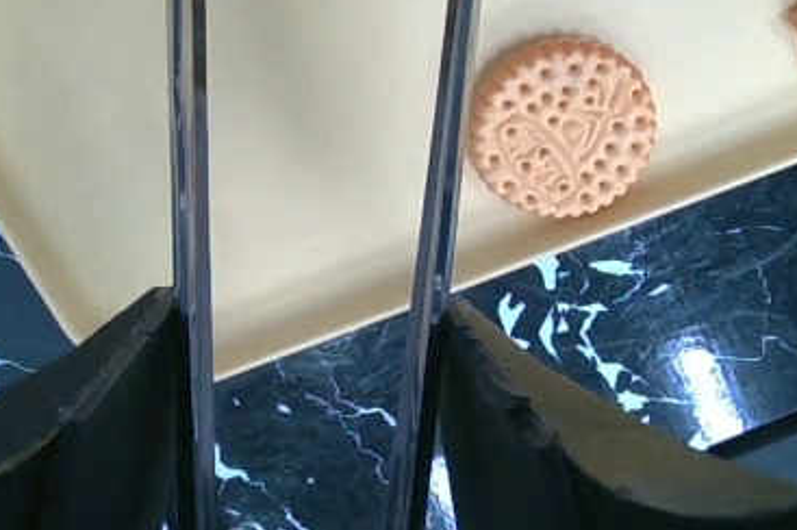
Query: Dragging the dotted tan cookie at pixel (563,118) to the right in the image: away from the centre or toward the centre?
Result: away from the centre
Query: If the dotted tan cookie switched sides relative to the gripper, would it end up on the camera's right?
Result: no
